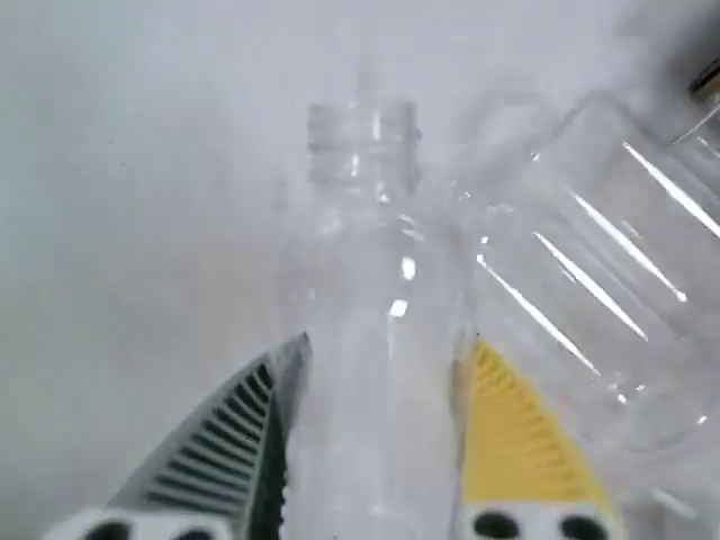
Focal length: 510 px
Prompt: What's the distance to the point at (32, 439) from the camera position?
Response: Somewhere near 0.192m.

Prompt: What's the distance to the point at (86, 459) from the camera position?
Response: Somewhere near 0.191m.

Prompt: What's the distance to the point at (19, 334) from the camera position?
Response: Somewhere near 0.199m.

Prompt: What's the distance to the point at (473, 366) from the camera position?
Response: Somewhere near 0.117m.

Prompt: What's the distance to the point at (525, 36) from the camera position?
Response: Somewhere near 0.228m.

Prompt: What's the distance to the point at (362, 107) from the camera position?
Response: Somewhere near 0.220m.

